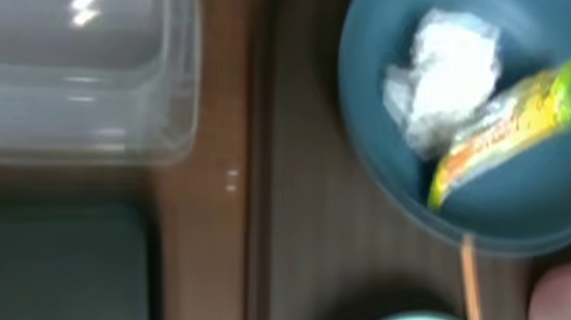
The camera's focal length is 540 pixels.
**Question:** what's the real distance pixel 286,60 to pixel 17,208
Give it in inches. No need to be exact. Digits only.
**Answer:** 7

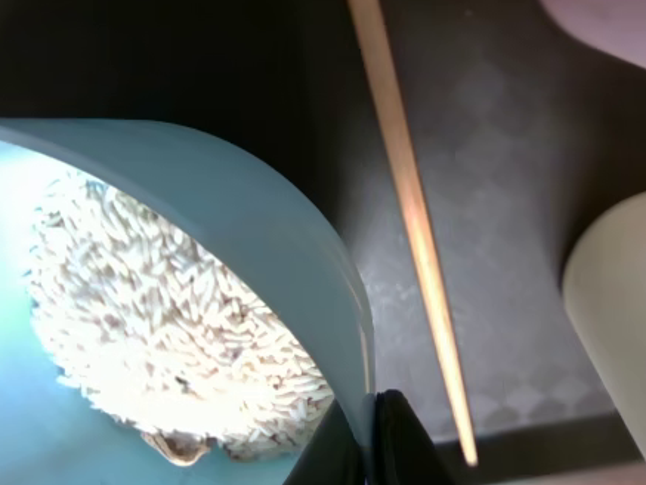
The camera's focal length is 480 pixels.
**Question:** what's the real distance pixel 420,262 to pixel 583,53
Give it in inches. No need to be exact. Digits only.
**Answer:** 3

